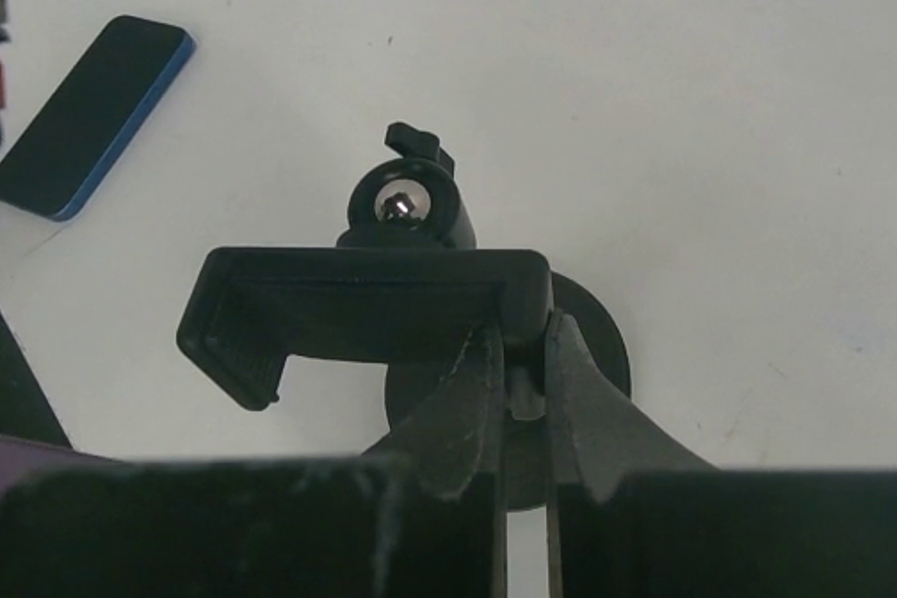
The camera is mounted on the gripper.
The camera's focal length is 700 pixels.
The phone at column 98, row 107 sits 40.9 cm from the gripper's fingertips.
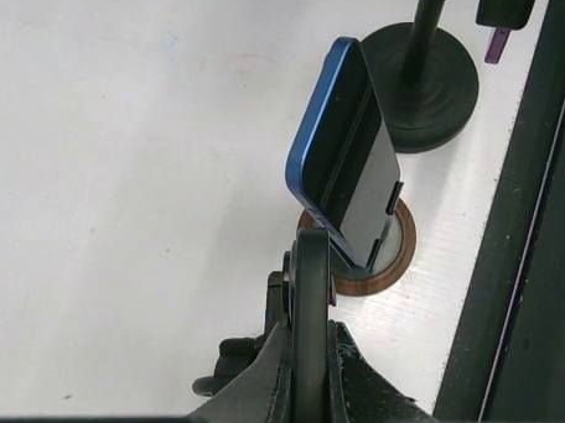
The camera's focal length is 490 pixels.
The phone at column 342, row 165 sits 10.3 cm from the gripper's fingertips.
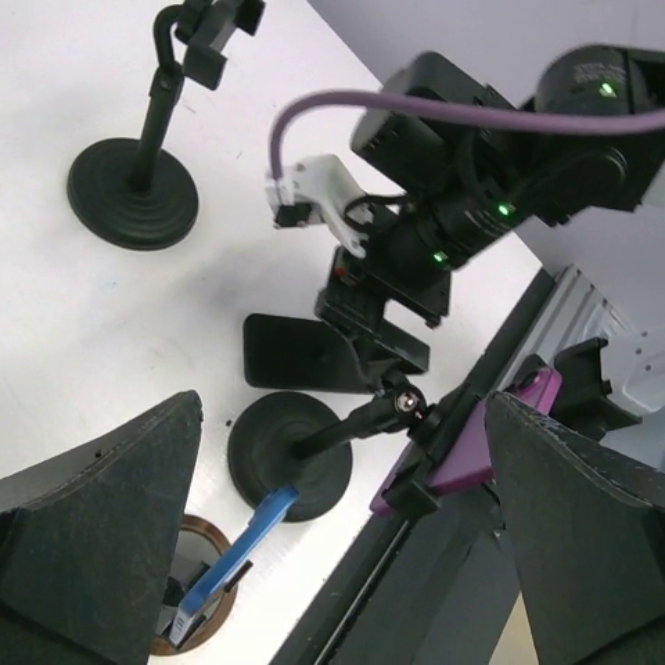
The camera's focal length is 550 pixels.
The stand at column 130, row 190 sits 40.4 cm from the gripper's fingertips.
